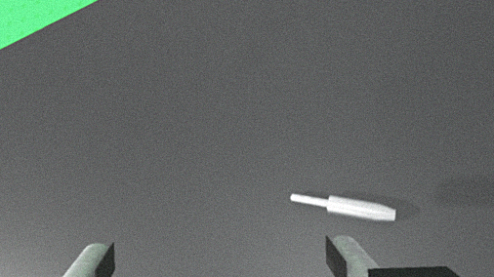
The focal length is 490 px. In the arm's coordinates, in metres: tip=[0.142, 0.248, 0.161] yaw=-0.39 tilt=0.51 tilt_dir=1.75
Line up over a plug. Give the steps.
Plug: pixel (350, 207)
Where the gripper would land: (263, 264)
Gap right in the image ≈ 0.043 m
Gap up in the image ≈ 0.022 m
Image right, in the arm's axes = (cos(yaw), sin(yaw)) = (cos(-0.39), sin(-0.39)) = (0.925, -0.380)
Image up, in the arm's axes = (-sin(yaw), cos(yaw)) = (0.380, 0.925)
Move = gap right × image right + gap up × image up = 0.043 × (0.925, -0.380) + 0.022 × (0.380, 0.925) = (0.048, 0.004) m
Target = tip + move = (0.142, 0.248) + (0.048, 0.004) = (0.190, 0.252) m
Length of the move = √(0.048² + 0.004²) = 0.048 m
Already lined up (within 0.02 m)? 0.048 ≥ 0.02, so no
